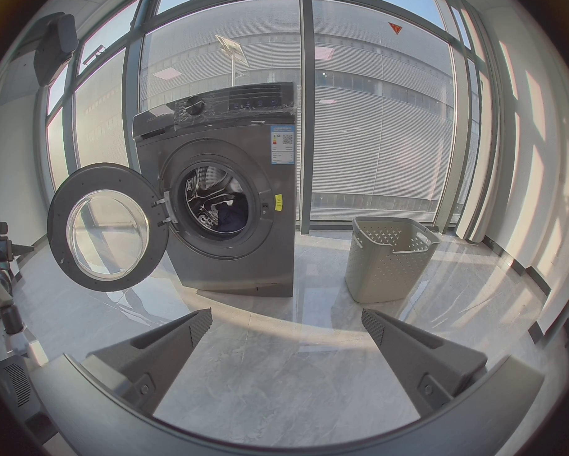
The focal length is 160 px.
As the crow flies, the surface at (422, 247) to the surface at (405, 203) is 83.7 cm.
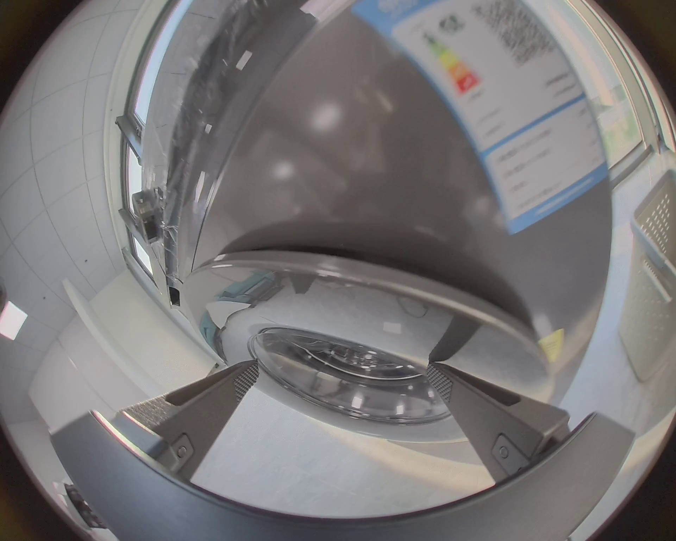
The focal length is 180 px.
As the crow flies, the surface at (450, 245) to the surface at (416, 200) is 2.6 cm.
